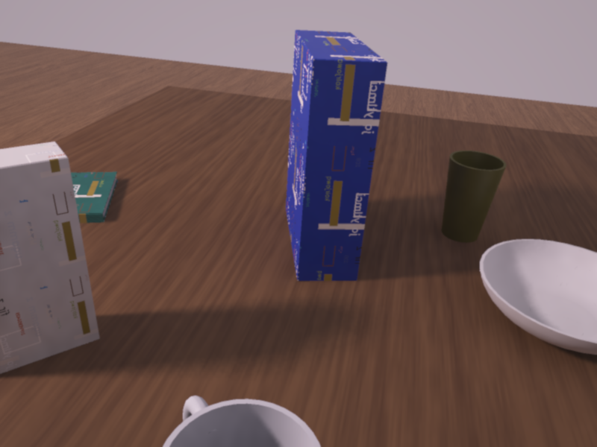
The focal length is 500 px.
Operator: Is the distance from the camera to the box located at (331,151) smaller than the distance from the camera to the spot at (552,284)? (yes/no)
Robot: Yes.
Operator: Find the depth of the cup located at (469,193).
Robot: The cup located at (469,193) sits about 59.2 cm away.
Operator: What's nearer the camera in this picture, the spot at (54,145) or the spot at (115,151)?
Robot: The spot at (54,145) is the nearer one.
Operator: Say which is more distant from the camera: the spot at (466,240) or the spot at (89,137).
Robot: The spot at (89,137) is more distant.
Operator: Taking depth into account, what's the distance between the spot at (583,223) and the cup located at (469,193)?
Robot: Straight line: 22.6 cm.
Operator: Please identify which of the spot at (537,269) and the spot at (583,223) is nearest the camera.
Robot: That would be the spot at (537,269).
